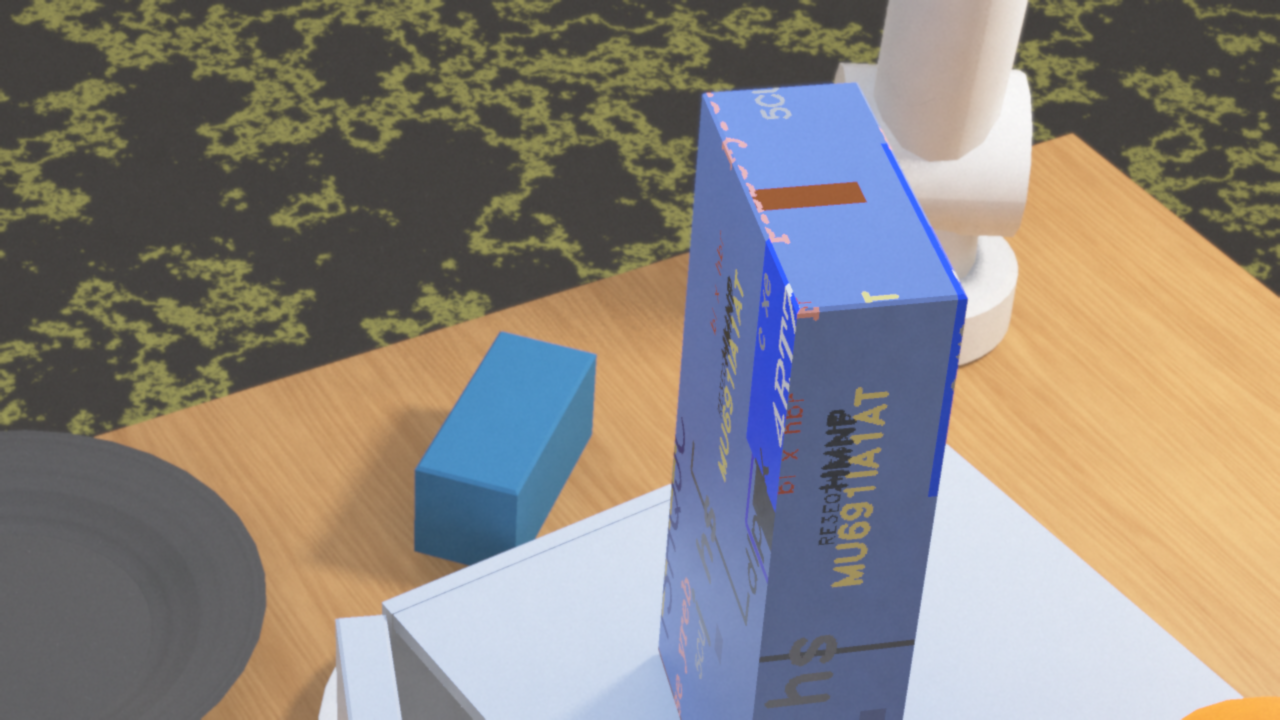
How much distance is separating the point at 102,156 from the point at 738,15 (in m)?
0.702

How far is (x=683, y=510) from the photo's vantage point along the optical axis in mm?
731

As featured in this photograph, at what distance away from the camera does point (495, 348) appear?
122.6 centimetres

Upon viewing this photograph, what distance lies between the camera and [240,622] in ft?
3.682

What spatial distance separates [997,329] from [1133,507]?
11.9 cm

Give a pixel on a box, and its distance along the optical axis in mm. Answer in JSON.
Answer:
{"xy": [805, 415], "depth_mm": 620}

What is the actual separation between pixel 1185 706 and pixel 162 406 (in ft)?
5.735

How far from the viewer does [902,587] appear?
659 millimetres

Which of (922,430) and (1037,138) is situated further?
(1037,138)

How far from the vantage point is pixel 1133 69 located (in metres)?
2.957

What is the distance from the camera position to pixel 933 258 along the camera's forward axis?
619 mm

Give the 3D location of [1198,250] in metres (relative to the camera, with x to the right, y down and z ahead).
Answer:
(0.276, -0.054, 1.398)

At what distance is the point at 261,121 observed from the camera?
278.9cm

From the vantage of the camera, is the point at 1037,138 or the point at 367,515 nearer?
the point at 367,515

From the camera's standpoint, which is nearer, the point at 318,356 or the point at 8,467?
the point at 8,467

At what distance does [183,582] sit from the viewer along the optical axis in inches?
45.39

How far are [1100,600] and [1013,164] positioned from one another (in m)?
0.473

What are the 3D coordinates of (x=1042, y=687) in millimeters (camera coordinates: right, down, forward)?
(111, 90, 777)
